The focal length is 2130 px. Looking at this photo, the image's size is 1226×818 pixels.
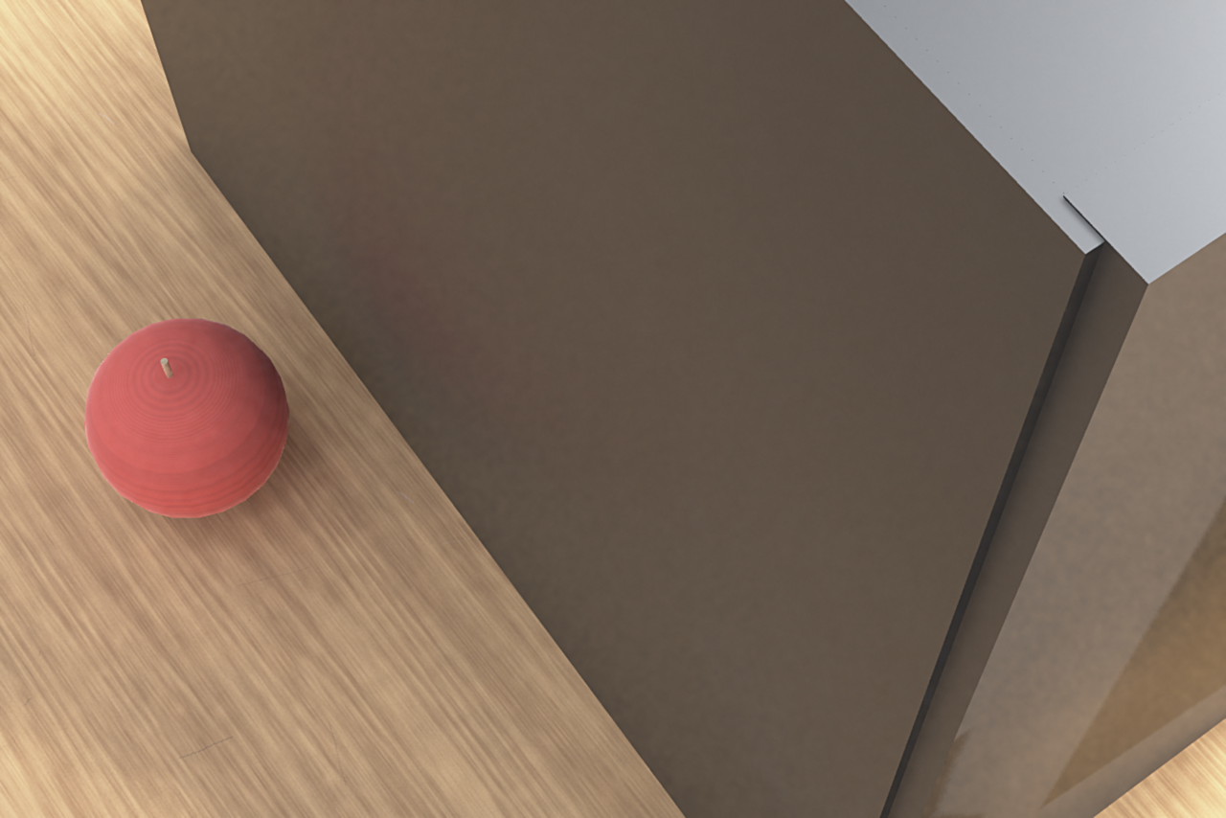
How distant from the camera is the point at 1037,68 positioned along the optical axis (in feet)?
0.99

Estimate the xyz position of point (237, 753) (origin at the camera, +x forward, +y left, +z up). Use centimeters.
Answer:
(75.8, 13.4, -12.2)

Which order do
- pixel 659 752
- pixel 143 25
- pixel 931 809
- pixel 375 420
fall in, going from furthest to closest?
pixel 143 25 → pixel 375 420 → pixel 659 752 → pixel 931 809

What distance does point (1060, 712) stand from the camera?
0.52m

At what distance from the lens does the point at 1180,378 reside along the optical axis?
1.102 ft

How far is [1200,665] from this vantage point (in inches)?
24.03

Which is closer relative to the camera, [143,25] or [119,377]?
[119,377]

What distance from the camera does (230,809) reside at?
74.9cm

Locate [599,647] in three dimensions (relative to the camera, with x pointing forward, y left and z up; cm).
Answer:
(71.3, 0.5, -8.0)

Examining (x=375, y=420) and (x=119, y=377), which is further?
(x=375, y=420)

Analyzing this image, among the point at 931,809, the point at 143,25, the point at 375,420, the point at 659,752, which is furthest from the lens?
the point at 143,25

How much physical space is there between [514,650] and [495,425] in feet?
0.46

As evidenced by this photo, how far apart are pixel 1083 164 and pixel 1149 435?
0.07 metres

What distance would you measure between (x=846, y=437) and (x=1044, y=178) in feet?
0.39

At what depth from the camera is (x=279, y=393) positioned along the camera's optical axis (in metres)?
0.77

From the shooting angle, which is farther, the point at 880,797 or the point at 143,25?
the point at 143,25

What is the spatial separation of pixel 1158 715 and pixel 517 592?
0.25 metres

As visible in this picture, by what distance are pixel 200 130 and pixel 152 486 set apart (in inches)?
6.03

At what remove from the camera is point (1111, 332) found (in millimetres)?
301

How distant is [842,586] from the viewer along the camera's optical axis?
45.5cm

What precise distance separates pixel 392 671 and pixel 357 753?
0.106ft

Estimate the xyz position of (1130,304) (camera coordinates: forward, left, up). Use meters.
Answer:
(0.292, -0.071, 0.014)

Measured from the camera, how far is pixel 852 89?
0.32 meters
